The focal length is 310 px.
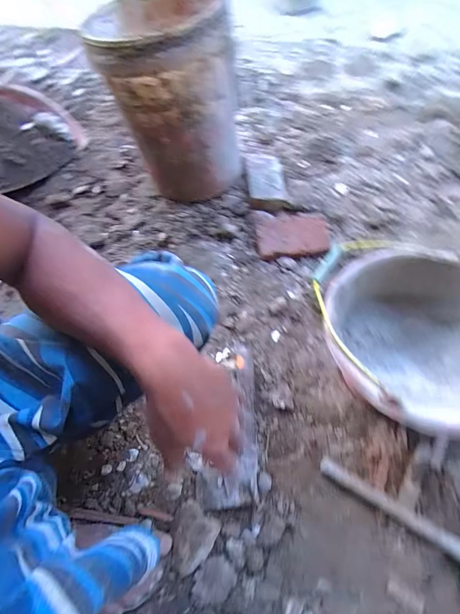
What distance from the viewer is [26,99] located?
1.061 m

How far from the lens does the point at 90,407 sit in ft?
1.276

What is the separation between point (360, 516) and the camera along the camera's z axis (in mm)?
493

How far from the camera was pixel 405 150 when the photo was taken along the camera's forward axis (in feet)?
3.219

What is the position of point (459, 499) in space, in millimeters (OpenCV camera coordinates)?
(382, 320, 490)

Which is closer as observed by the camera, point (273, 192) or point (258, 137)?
point (273, 192)

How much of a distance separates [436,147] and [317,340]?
83.8 centimetres

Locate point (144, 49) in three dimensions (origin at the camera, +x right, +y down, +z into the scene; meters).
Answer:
(-0.155, -0.470, 0.600)

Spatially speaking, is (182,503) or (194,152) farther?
(194,152)

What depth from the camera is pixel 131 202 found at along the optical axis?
3.145ft

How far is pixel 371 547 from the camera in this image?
0.469 metres

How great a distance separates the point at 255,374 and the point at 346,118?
3.500 ft

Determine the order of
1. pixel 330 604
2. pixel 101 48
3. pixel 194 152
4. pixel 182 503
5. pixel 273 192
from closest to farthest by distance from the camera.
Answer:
1. pixel 330 604
2. pixel 182 503
3. pixel 101 48
4. pixel 194 152
5. pixel 273 192

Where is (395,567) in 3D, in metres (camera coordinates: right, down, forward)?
(0.254, 0.399, 0.453)

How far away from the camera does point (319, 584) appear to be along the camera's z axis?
45.9cm

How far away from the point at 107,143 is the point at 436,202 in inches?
42.82

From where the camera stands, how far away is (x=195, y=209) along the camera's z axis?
88.7 cm

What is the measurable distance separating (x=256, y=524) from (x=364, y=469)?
209mm

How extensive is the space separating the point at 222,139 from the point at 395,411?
71.8cm

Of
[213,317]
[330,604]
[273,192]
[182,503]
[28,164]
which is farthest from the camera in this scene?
[28,164]

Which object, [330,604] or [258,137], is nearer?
[330,604]

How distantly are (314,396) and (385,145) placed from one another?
0.899 metres

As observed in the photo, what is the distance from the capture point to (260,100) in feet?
4.429
